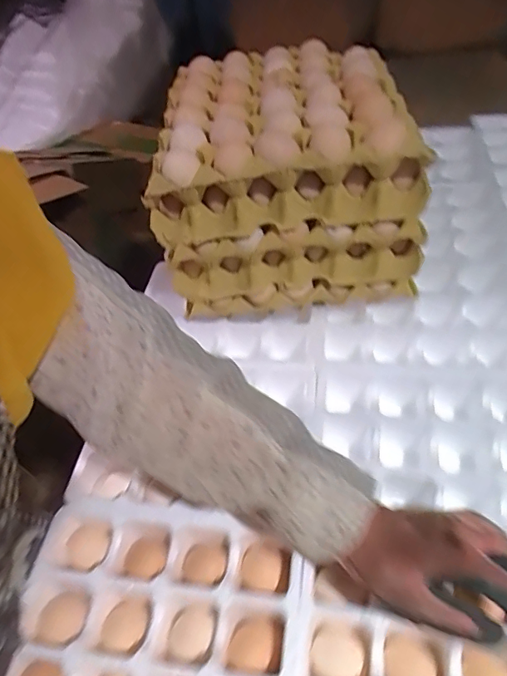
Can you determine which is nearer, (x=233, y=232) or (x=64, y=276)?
(x=64, y=276)

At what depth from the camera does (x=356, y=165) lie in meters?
0.440

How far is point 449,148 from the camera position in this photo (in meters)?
0.727

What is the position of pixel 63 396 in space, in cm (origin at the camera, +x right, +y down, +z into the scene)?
(-12.8, 4.0, 33.2)

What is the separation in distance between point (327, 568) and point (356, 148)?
36.7cm

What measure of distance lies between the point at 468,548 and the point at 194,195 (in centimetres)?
36.8

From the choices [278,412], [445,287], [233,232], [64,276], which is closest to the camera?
[64,276]

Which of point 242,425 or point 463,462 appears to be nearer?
point 242,425

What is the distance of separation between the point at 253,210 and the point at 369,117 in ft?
0.456

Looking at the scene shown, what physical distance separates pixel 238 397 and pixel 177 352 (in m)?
0.057

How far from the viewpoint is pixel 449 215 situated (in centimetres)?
66.4

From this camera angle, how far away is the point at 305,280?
1.898 ft

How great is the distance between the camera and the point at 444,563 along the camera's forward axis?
31.8 cm

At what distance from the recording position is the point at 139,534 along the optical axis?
471 millimetres

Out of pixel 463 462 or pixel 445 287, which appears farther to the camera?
pixel 445 287

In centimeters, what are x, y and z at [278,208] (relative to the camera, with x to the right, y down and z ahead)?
(2.5, -13.1, 49.6)

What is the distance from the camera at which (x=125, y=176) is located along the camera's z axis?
156.1cm

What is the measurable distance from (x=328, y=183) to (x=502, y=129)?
436mm

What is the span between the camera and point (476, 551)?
32.1 centimetres

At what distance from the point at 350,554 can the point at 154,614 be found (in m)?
0.183

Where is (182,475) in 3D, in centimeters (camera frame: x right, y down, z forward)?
(-5.5, 10.7, 38.2)

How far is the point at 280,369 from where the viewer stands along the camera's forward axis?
1.818 ft

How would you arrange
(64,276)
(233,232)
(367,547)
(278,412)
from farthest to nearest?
(233,232) → (278,412) → (367,547) → (64,276)
